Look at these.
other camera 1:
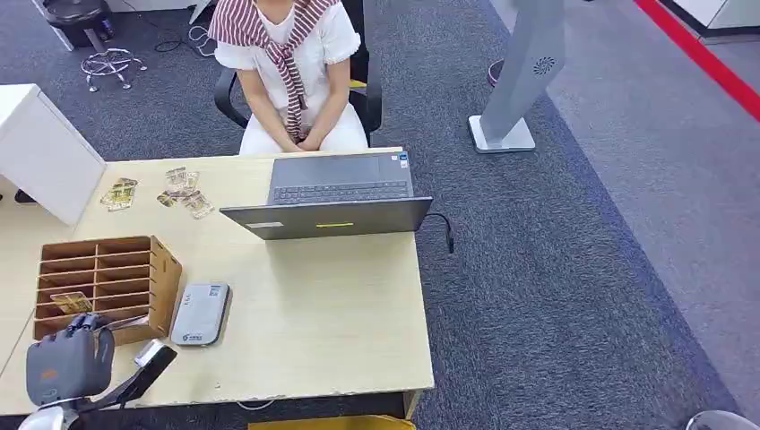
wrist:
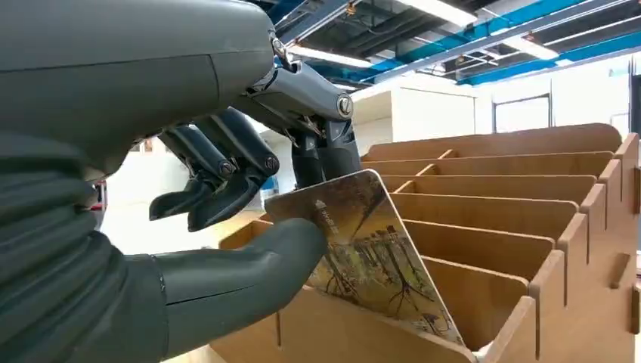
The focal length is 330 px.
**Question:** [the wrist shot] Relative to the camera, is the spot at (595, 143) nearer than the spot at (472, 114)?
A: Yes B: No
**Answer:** A

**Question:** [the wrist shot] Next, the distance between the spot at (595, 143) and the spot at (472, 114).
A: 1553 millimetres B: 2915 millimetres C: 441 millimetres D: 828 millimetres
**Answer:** C

